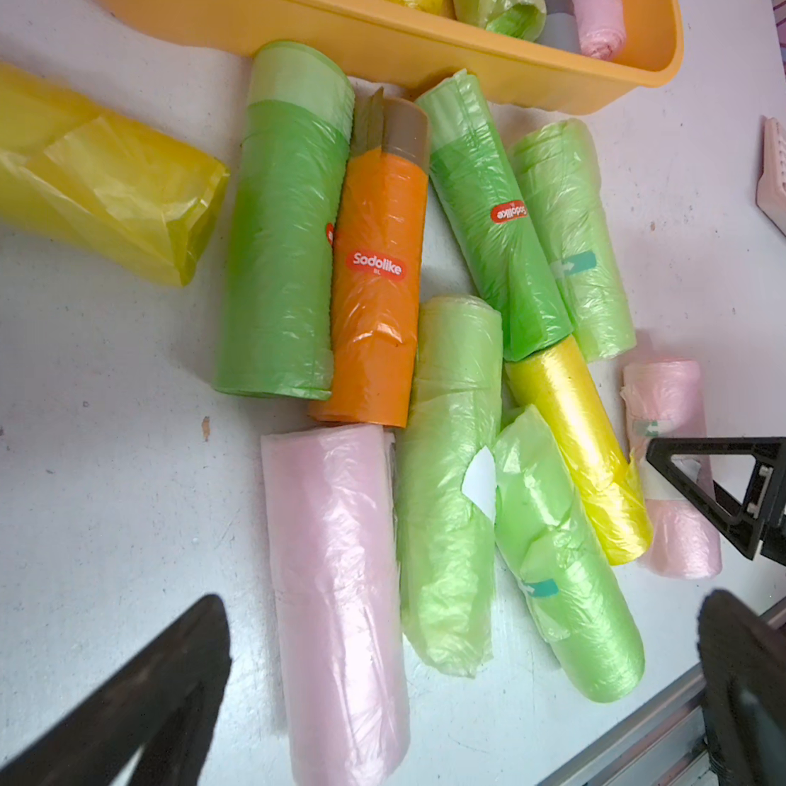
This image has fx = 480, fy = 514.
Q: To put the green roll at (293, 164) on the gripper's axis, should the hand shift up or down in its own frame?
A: up
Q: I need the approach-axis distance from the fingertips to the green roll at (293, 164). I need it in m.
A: 0.152 metres
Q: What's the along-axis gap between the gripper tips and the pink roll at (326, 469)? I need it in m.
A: 0.084 metres
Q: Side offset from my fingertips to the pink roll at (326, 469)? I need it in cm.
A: left: 5.1 centimetres
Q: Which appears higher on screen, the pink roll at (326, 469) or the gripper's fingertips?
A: the pink roll at (326, 469)
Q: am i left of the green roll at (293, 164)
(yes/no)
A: no
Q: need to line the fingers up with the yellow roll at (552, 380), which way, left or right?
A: right
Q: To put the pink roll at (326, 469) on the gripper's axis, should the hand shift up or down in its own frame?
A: down
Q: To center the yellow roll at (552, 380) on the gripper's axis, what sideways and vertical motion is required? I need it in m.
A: right: 0.053 metres; down: 0.045 metres
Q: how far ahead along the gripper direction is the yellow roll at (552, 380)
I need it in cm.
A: 16.8 centimetres
